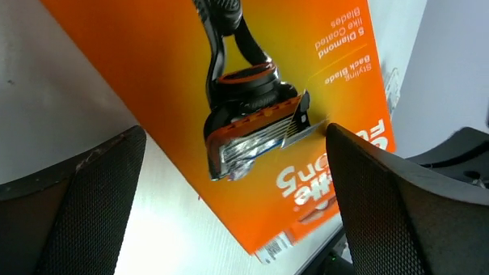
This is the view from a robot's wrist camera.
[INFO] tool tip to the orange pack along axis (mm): 11
